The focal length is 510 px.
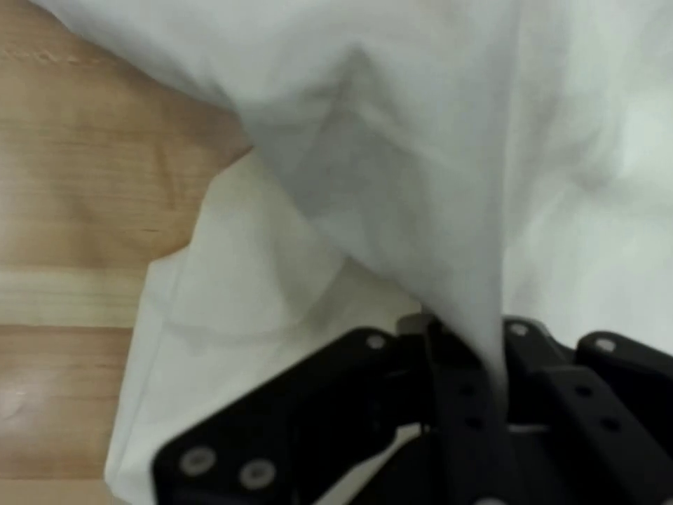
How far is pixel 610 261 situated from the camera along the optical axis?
217 mm

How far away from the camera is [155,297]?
0.223 m

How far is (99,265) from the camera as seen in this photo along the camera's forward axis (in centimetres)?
22.2

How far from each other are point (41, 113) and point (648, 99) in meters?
0.241

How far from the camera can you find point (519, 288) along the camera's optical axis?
214mm

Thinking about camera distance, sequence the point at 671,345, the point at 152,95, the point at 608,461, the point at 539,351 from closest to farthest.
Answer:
the point at 608,461 → the point at 539,351 → the point at 152,95 → the point at 671,345

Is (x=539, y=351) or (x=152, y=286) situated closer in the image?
(x=539, y=351)

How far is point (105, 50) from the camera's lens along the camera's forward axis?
200 millimetres

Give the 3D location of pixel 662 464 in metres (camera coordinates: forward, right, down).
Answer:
(0.073, 0.048, 0.031)

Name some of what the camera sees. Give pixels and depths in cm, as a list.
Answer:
- bag (617, 182): 20.8 cm

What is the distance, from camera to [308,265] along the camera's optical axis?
0.718 ft

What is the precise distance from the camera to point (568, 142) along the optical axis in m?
0.197

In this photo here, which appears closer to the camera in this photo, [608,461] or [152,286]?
[608,461]

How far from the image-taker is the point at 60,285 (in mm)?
225

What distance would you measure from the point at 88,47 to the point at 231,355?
135 mm

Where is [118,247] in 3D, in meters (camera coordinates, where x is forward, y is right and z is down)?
(0.220, -0.091, -0.002)

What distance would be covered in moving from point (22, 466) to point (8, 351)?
60mm

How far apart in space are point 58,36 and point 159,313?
11.4cm
